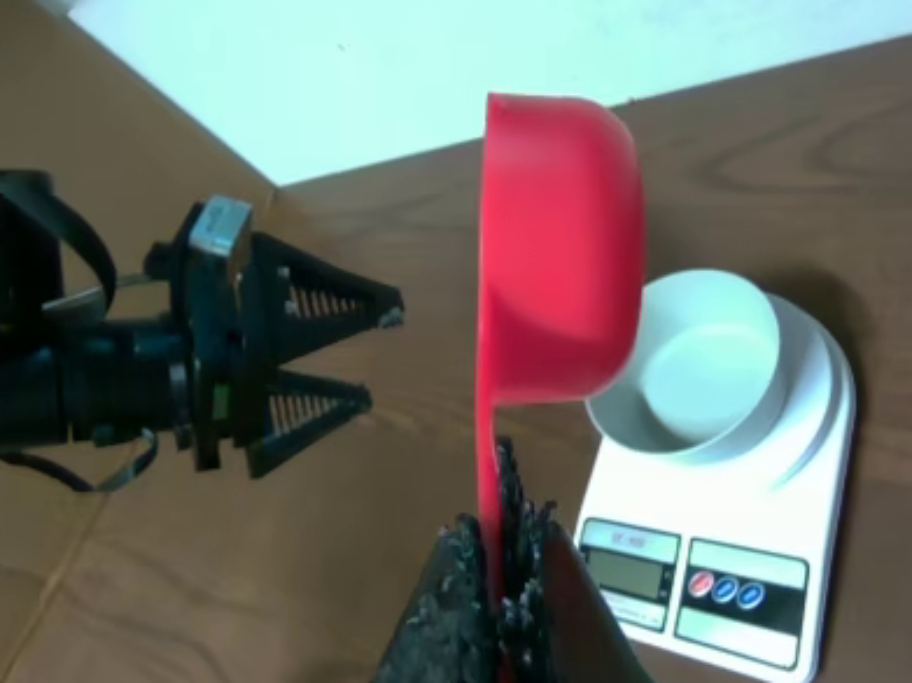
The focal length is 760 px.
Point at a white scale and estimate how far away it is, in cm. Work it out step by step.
Pixel: (703, 537)
Opposite edges: (596, 464), (840, 501)
Span in the image = √((840 - 596)² + (501 - 464)²) = 247 px
True span ≈ 15.0 cm
Distance = focal length × true span / span in the image = 760 × 15.0 / 247 = 46.2 cm
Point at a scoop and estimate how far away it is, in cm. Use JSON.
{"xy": [563, 187], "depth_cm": 10.2}
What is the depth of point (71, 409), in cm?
32.9
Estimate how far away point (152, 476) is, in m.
0.912
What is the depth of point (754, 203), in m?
0.563
